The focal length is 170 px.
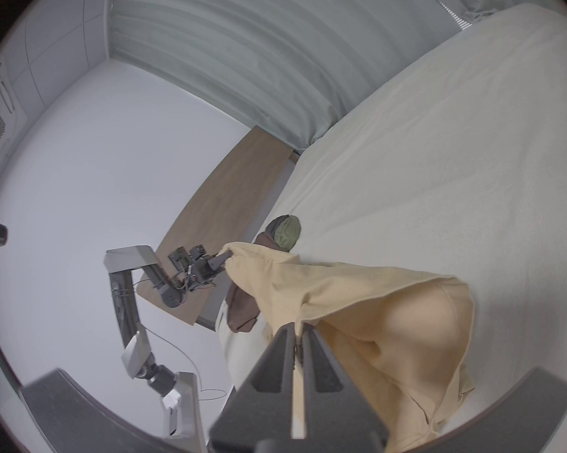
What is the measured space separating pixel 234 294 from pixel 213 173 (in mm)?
866

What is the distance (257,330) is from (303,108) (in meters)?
1.33

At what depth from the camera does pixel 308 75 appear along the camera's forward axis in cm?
88.0

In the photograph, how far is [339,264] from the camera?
0.990 ft

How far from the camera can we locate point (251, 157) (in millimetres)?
1269

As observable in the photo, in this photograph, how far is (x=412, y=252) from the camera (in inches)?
7.24

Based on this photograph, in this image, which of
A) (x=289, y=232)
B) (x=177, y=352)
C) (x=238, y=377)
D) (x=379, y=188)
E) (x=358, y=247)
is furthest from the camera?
(x=177, y=352)

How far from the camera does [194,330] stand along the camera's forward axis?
848 millimetres

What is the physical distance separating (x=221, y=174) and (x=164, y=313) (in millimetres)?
943

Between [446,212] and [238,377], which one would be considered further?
[238,377]

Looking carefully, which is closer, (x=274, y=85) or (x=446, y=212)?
(x=446, y=212)

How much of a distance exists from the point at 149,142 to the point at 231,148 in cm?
63.1

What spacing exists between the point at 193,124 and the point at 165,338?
1523mm

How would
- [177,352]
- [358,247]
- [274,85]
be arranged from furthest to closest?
[274,85] → [177,352] → [358,247]

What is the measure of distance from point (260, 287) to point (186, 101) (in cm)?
172.4

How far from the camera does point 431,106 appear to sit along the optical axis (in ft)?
0.89

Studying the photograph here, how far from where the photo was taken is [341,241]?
0.34 metres

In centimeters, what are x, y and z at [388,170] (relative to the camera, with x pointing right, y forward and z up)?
(21.6, 31.5, 11.9)

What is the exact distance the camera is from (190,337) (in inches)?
32.70

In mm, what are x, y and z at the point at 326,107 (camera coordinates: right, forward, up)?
(275, 1008, 795)

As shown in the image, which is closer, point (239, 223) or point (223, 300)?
point (223, 300)

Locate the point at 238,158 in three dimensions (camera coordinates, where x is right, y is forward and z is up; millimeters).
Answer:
(-332, 1226, 498)

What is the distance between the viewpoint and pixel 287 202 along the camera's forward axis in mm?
884
